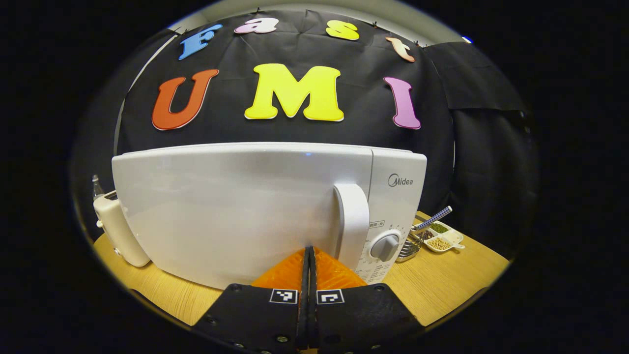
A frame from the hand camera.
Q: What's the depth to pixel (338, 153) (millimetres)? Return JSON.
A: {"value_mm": 113}
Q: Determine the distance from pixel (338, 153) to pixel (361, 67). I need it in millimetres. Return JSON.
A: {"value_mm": 653}
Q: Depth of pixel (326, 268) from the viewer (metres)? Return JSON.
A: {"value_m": 0.098}
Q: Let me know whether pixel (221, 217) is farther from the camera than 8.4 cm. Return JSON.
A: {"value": true}
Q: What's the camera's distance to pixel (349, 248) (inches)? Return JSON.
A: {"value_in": 4.3}
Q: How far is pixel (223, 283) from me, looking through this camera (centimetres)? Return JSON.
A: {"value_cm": 13.1}
